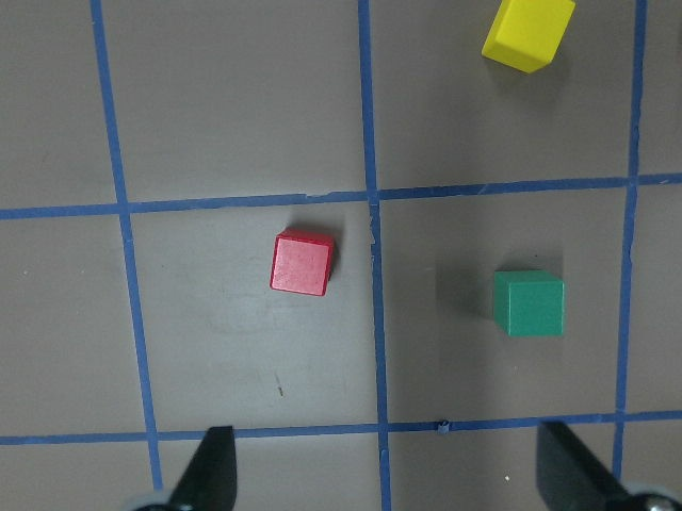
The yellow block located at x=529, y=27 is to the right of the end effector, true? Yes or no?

yes

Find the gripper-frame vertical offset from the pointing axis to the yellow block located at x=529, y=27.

up by 21.2 cm

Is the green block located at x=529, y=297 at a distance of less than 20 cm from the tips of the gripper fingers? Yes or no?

no

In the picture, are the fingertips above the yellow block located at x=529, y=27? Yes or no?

no

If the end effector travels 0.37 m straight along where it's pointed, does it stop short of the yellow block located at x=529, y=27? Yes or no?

no

